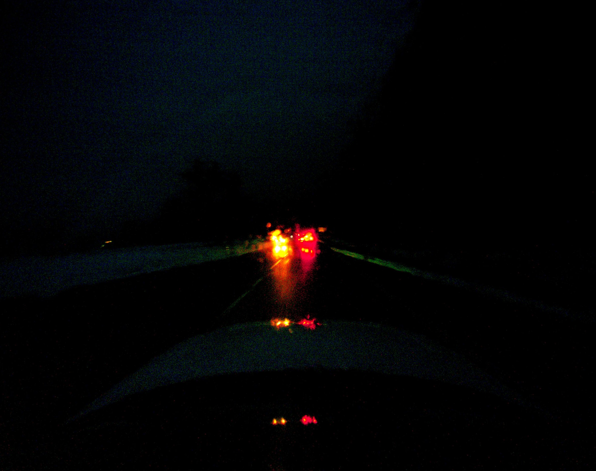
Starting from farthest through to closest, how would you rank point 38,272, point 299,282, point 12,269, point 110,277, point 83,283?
point 12,269 → point 38,272 → point 110,277 → point 83,283 → point 299,282

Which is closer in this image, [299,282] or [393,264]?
[299,282]

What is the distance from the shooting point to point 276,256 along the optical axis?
668 inches

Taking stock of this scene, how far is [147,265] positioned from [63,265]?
616 cm

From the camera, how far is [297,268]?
10260 millimetres

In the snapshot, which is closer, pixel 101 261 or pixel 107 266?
pixel 107 266

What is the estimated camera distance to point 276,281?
7501 millimetres

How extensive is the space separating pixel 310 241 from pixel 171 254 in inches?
776

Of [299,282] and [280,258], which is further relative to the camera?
[280,258]

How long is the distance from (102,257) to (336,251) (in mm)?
19939

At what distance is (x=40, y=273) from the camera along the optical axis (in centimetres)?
1106

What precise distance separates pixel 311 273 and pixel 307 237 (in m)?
24.1

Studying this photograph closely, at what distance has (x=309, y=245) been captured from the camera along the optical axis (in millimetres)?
33222

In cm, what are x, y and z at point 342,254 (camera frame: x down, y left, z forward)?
(152, -300, 1679)

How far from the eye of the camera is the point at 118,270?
1186cm

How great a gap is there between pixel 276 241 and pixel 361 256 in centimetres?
2693

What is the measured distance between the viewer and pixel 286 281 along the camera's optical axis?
7.50 m

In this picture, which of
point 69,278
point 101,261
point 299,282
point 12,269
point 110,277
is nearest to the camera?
point 299,282

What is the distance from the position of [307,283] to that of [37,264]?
20318mm

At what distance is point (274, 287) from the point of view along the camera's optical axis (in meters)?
6.78

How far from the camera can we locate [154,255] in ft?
56.2

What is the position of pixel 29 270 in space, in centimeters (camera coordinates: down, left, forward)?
(199, 1512, 1236)

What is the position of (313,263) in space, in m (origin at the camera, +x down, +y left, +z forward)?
(1.60, -0.65, 12.36)
